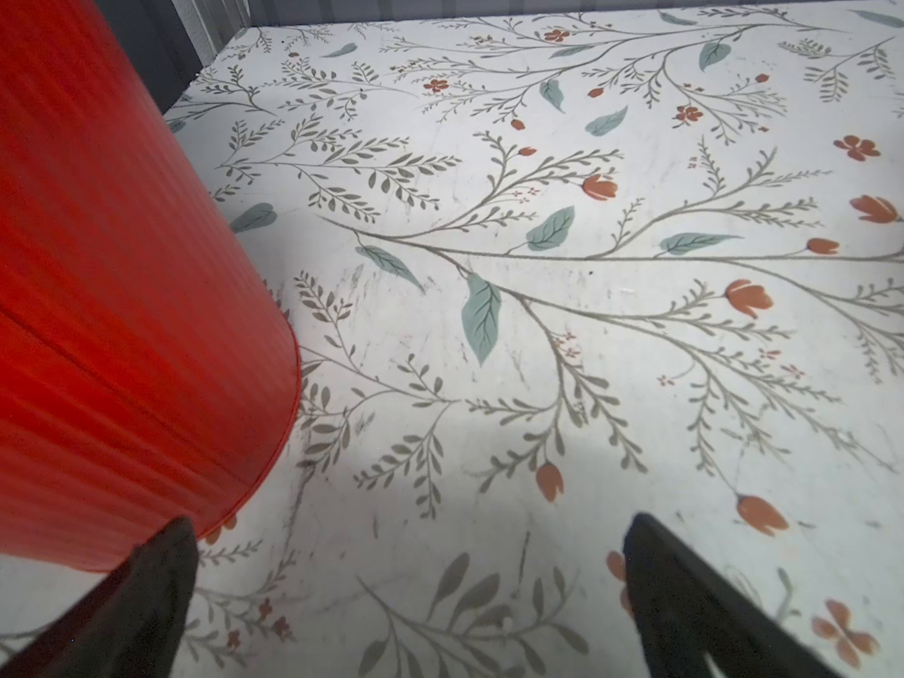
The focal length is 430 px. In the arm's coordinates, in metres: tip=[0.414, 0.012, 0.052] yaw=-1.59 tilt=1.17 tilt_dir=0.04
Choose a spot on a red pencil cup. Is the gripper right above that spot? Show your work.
Red pencil cup: pixel (47, 385)
Where the gripper would land: (423, 576)
Offset right in the picture ≈ -0.059 m
Offset up in the picture ≈ 0.017 m
Picture right, in the arm's axes = (cos(yaw), sin(yaw)) = (cos(-1.59), sin(-1.59)) = (-0.019, -1.000)
Picture up, in the arm's axes = (-sin(yaw), cos(yaw)) = (1.000, -0.019)
Move = offset right × picture right + offset up × picture up = -0.059 × (-0.019, -1.000) + 0.017 × (1.000, -0.019) = (0.018, 0.059) m
New position = tip + move = (0.414, 0.012) + (0.018, 0.059) = (0.432, 0.071) m
Length of the move = √(0.018² + 0.059²) = 0.062 m
Lined up (within 0.02 m)? 0.062 ≥ 0.02, so no
